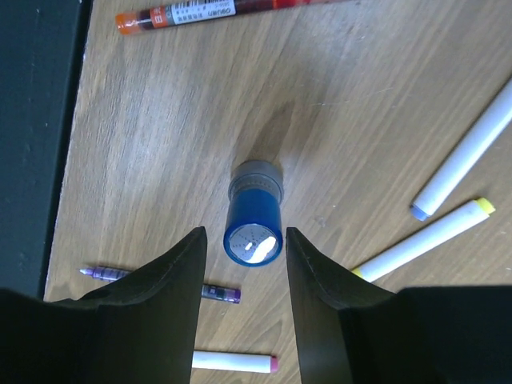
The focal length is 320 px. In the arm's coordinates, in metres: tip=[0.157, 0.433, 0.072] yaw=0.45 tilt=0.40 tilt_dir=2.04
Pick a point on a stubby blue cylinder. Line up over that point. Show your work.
Stubby blue cylinder: at (254, 217)
Spot straight below the gripper: (245, 235)
Offset right in the image ≈ 0.004 m
Offset up in the image ≈ 0.013 m
Image right, in the arm's axes = (cos(yaw), sin(yaw)) = (cos(0.45), sin(0.45)) = (0.900, 0.435)
Image up, in the arm's axes = (-sin(yaw), cos(yaw)) = (-0.435, 0.900)
Move = offset right · image right + offset up · image up = 0.004 · (0.900, 0.435) + 0.013 · (-0.435, 0.900) = (-0.002, 0.013) m
New position = tip + move = (0.157, 0.433) + (-0.002, 0.013) = (0.155, 0.446) m
Distance to move = √((-0.002)² + 0.013²) = 0.013 m
Lined up before the move (within 0.02 m)? 0.013 < 0.02, so yes
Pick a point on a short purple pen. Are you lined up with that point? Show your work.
Short purple pen: at (222, 294)
Spot straight below the gripper: (245, 235)
Offset right in the image ≈ -0.023 m
Offset up in the image ≈ -0.089 m
Image right, in the arm's axes = (cos(yaw), sin(yaw)) = (cos(0.45), sin(0.45)) = (0.900, 0.435)
Image up, in the arm's axes = (-sin(yaw), cos(yaw)) = (-0.435, 0.900)
Move = offset right · image right + offset up · image up = -0.023 · (0.900, 0.435) + (-0.089) · (-0.435, 0.900) = (0.018, -0.090) m
New position = tip + move = (0.157, 0.433) + (0.018, -0.090) = (0.175, 0.343) m
Distance to move = √(0.018² + (-0.090)²) = 0.092 m
Lined up (within 0.02 m)? 0.092 ≥ 0.02, so no
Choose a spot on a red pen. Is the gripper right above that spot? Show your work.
Red pen: at (177, 14)
Spot straight below the gripper: (245, 235)
Offset right in the image ≈ -0.031 m
Offset up in the image ≈ 0.094 m
Image right, in the arm's axes = (cos(yaw), sin(yaw)) = (cos(0.45), sin(0.45)) = (0.900, 0.435)
Image up, in the arm's axes = (-sin(yaw), cos(yaw)) = (-0.435, 0.900)
Move = offset right · image right + offset up · image up = -0.031 · (0.900, 0.435) + 0.094 · (-0.435, 0.900) = (-0.069, 0.071) m
New position = tip + move = (0.157, 0.433) + (-0.069, 0.071) = (0.088, 0.504) m
Distance to move = √((-0.069)² + 0.071²) = 0.099 m
Lined up (within 0.02 m)? 0.099 ≥ 0.02, so no
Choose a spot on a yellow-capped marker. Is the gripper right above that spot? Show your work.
Yellow-capped marker: at (424, 241)
Spot straight below the gripper: (245, 235)
Offset right in the image ≈ 0.115 m
Offset up in the image ≈ -0.038 m
Image right, in the arm's axes = (cos(yaw), sin(yaw)) = (cos(0.45), sin(0.45)) = (0.900, 0.435)
Image up, in the arm's axes = (-sin(yaw), cos(yaw)) = (-0.435, 0.900)
Move = offset right · image right + offset up · image up = 0.115 · (0.900, 0.435) + (-0.038) · (-0.435, 0.900) = (0.120, 0.016) m
New position = tip + move = (0.157, 0.433) + (0.120, 0.016) = (0.277, 0.449) m
Distance to move = √(0.120² + 0.016²) = 0.121 m
Lined up (within 0.02 m)? 0.121 ≥ 0.02, so no
